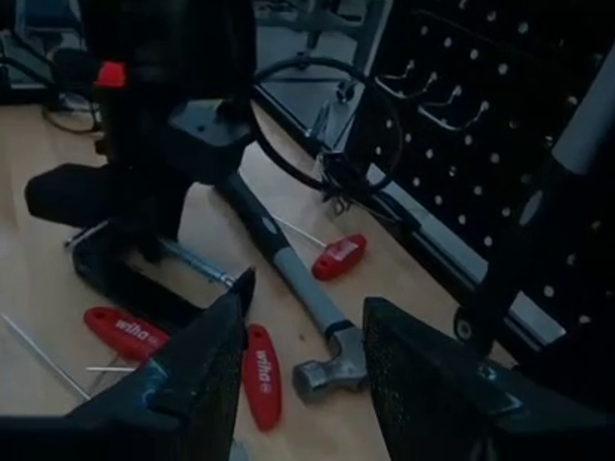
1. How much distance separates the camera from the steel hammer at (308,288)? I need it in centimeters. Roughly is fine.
It's about 39cm away.
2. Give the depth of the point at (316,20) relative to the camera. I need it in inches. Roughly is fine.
It's roughly 124in from the lens.
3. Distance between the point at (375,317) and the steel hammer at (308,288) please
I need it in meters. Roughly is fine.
It's about 0.30m.
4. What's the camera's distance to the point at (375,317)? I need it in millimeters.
Depth: 96mm.
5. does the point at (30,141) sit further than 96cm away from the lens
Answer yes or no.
no
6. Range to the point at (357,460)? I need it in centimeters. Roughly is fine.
Its depth is about 30cm.
